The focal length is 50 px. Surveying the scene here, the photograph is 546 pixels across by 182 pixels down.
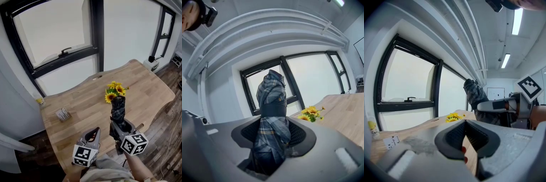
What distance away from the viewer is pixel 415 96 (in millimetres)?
769

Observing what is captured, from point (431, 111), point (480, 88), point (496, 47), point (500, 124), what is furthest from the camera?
point (496, 47)

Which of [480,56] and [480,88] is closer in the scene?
[480,88]

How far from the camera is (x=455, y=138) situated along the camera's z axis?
0.215 feet

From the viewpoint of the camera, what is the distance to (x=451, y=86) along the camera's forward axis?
1.495 m

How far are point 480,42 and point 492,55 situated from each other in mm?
2133

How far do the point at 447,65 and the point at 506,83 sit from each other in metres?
3.580

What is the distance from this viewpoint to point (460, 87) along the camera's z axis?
190.2cm

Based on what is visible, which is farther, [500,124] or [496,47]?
[496,47]

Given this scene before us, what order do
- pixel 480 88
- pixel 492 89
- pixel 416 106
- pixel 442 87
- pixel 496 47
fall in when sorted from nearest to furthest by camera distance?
pixel 480 88, pixel 416 106, pixel 442 87, pixel 496 47, pixel 492 89

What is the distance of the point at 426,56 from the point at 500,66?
377.4 centimetres

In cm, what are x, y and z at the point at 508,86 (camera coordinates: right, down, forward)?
(326.7, -29.3, 230.8)

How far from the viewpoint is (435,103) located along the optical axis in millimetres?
963

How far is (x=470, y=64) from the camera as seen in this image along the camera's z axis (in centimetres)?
146.8

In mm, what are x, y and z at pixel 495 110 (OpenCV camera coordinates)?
(101, 49, 107)

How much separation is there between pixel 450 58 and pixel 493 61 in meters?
2.876

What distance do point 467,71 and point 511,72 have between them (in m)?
3.342

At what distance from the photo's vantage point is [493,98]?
2.755 meters

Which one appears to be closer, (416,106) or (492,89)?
(416,106)

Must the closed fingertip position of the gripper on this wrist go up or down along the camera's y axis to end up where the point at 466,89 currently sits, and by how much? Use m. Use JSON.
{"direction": "up", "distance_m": 0.061}

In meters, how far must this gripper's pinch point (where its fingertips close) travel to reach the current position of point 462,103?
1.952

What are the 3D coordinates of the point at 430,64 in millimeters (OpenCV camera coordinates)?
(-473, -492, 947)

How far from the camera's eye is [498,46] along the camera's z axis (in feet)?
4.410

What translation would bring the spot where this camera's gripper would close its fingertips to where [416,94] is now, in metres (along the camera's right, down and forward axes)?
(-0.649, -0.004, 0.679)

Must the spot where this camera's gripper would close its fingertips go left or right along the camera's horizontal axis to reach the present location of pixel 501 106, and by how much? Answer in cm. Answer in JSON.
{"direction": "right", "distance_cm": 8.6}

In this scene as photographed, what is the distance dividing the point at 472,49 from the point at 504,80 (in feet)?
10.613

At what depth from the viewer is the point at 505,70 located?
2515 mm
